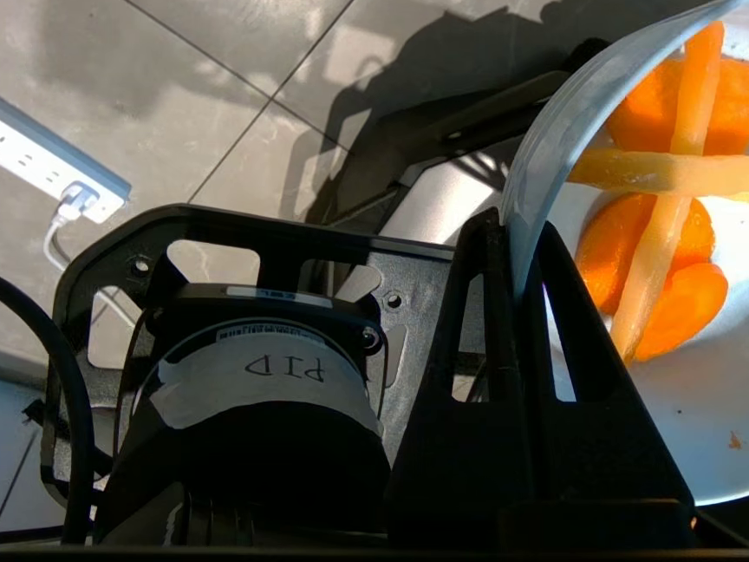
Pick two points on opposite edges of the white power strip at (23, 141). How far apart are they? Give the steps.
Actual span ≈ 6.2 cm
Edge pixels: (6, 169), (36, 122)
Span in the image = √((36 - 6)² + (169 - 122)²) = 56 px
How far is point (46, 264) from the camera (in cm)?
76.1
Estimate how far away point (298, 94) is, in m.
0.655
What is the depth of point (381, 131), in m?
0.610
